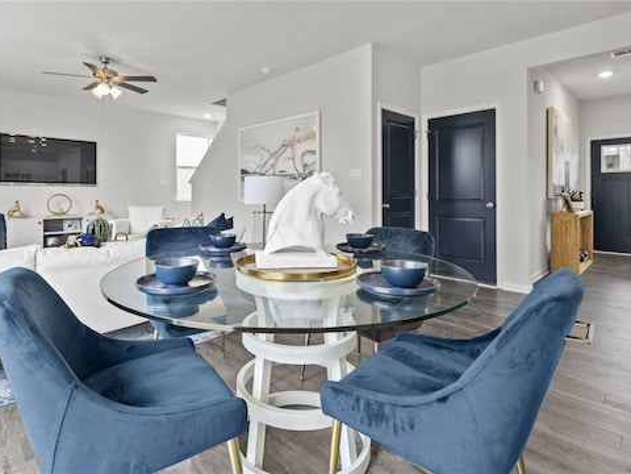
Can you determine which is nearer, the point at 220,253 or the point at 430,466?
the point at 430,466

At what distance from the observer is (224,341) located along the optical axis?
2.61 metres

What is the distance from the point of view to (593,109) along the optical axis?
7034 mm

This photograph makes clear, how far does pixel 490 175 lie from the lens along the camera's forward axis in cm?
451

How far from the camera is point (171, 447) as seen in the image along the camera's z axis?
88 cm

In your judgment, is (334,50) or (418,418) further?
(334,50)

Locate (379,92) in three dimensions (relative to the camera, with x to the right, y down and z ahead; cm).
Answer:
(65, -149, 425)

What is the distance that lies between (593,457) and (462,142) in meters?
3.63

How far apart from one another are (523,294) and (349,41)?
308cm

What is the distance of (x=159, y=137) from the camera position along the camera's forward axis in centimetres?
724

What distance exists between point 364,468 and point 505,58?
168 inches

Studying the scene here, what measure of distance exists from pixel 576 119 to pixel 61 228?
8.28 metres

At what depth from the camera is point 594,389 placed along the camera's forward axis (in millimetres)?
2187

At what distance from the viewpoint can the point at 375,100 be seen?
4192mm

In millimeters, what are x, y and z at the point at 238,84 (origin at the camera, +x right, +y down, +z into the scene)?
(-1063, -2081, 5480)

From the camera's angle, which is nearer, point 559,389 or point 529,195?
point 559,389

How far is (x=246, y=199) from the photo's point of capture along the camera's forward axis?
412 centimetres

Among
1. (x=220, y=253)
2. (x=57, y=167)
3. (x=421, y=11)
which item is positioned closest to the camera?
(x=220, y=253)

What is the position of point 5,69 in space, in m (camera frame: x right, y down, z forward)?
(-3.74, -2.02, 4.62)

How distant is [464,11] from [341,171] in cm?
182

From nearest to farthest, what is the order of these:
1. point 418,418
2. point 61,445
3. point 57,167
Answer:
point 61,445, point 418,418, point 57,167

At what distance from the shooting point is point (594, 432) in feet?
5.86

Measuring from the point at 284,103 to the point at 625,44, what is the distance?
132 inches
